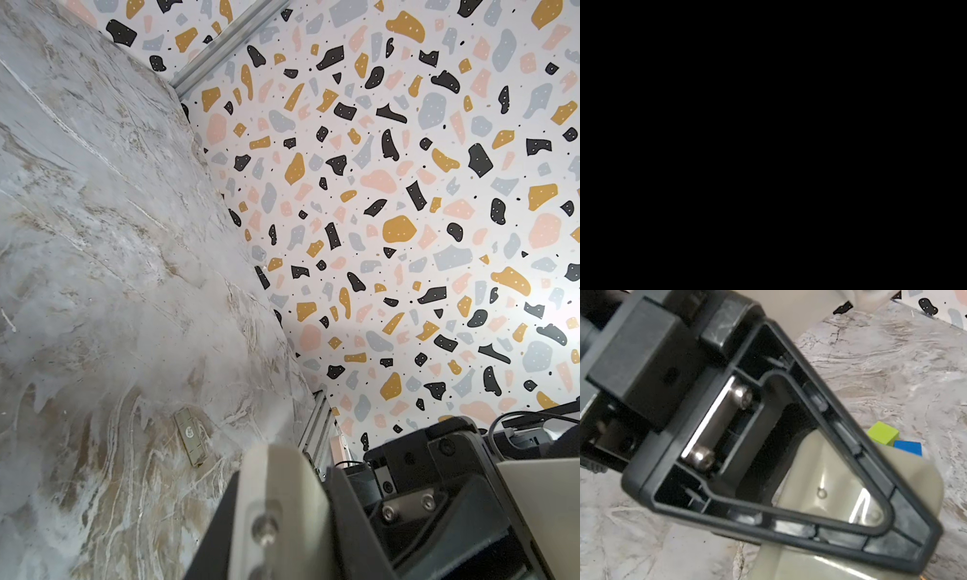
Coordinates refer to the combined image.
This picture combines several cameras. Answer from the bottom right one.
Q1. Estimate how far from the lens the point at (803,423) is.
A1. 136 millimetres

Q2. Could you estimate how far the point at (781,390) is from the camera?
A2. 120 millimetres

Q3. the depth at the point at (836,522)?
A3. 105 millimetres

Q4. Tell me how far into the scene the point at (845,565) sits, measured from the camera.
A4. 108 millimetres

